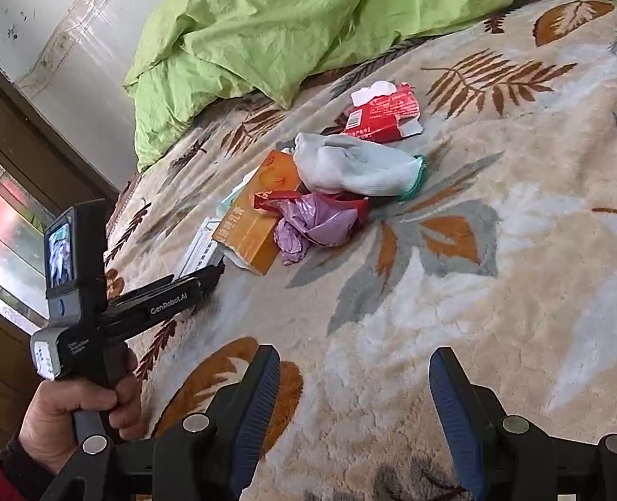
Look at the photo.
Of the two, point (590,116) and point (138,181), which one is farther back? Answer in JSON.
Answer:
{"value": "point (138,181)"}
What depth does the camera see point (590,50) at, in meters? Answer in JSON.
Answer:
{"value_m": 0.232}
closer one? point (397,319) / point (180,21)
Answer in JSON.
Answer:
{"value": "point (397,319)"}
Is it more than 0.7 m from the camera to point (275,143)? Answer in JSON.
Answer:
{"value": false}
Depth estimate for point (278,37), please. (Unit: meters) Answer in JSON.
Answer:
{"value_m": 0.469}
